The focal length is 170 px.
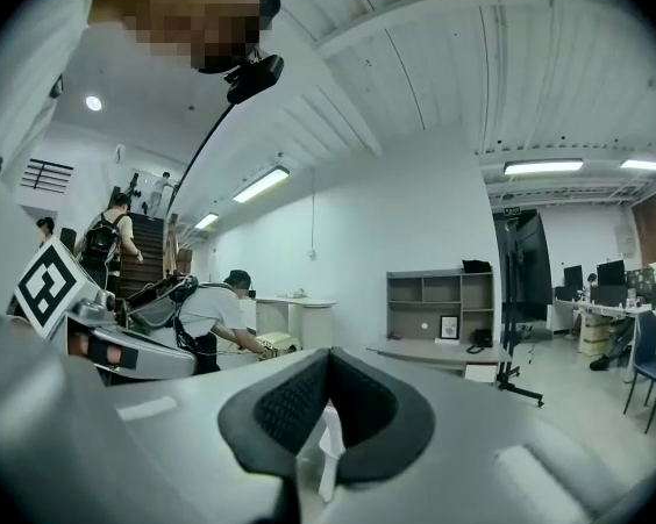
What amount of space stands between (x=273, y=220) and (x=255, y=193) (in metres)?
0.554

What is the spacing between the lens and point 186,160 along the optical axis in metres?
2.627

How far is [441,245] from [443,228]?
159 mm

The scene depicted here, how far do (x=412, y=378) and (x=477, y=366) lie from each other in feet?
4.270

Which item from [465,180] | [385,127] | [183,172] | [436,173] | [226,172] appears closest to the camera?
[465,180]

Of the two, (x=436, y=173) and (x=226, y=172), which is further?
(x=226, y=172)

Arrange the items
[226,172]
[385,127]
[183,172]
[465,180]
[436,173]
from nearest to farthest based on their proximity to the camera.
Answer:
[465,180] → [436,173] → [385,127] → [226,172] → [183,172]

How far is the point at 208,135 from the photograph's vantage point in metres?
2.133

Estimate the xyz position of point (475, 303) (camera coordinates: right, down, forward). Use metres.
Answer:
(1.194, 0.340, 1.155)

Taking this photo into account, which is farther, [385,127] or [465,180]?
[385,127]

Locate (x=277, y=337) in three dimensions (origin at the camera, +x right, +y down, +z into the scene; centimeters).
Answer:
(-47.4, 70.7, 153.5)

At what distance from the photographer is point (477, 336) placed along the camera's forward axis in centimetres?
104.1

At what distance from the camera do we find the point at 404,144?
1652 mm

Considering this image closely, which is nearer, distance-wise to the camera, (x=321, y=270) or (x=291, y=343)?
(x=291, y=343)

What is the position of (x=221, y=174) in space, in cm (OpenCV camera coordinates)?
(-172.1, -141.1, 242.4)

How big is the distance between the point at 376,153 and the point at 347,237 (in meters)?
1.041

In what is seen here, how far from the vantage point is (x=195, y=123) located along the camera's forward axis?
6.104 feet

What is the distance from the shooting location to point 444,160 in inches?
54.68

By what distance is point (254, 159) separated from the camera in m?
2.190

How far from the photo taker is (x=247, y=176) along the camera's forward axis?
100.32 inches

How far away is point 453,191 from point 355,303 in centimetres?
146.2

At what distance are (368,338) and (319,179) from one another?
6.906ft

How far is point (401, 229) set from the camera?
1.600m
